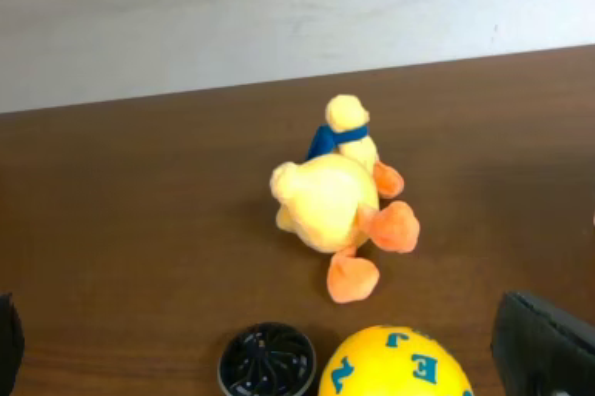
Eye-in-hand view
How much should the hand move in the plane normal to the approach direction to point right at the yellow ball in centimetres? right 5.6 cm, then down 10.6 cm
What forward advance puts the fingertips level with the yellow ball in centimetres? 7.1 cm
